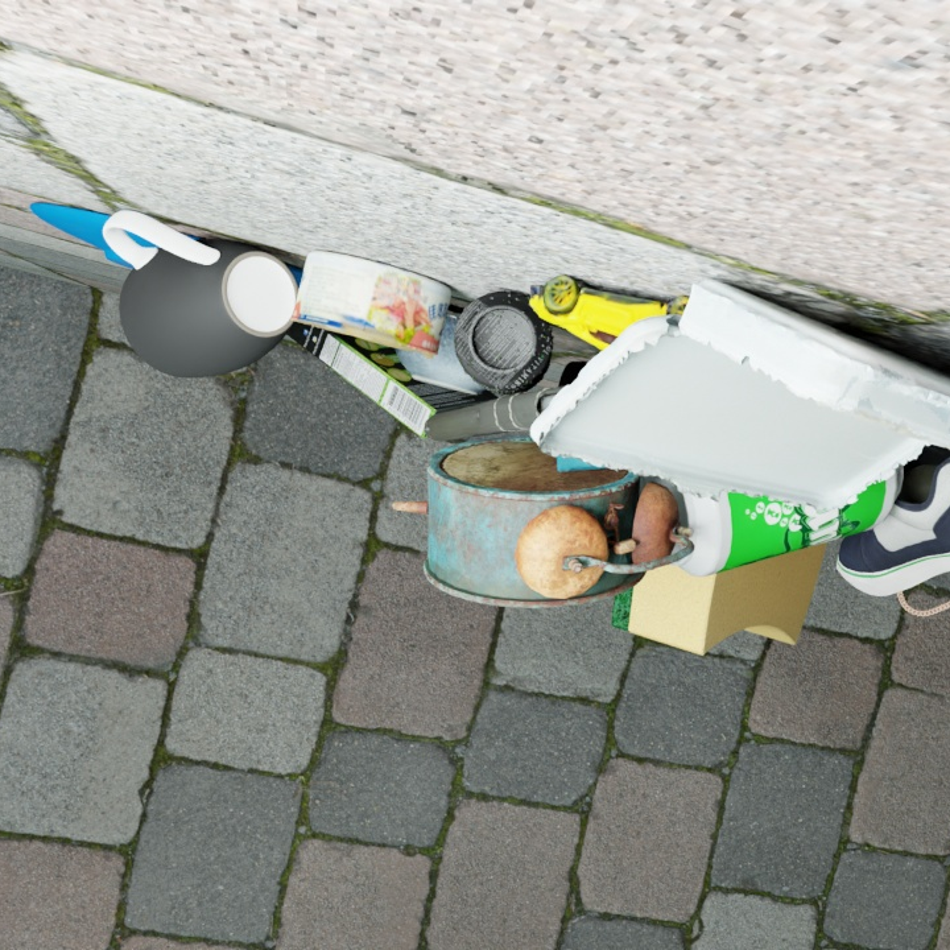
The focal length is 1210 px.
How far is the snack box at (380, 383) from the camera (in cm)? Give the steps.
Endpoints: (288, 329), (478, 404)
Real size ~ 15.6 cm
Size in the image = sqrt((478 - 288)**2 + (404 - 329)**2) = 204 px
Distance from the camera = focal length * real size / size in the image = 1210 * 15.6 / 204 = 92.5 cm
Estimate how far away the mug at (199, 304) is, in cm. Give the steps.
Endpoints: (120, 294), (297, 294)
Real size ~ 10.8 cm
Size in the image = 297 - 120 = 177 px
Distance from the camera = focal length * real size / size in the image = 1210 * 10.8 / 177 = 73.8 cm
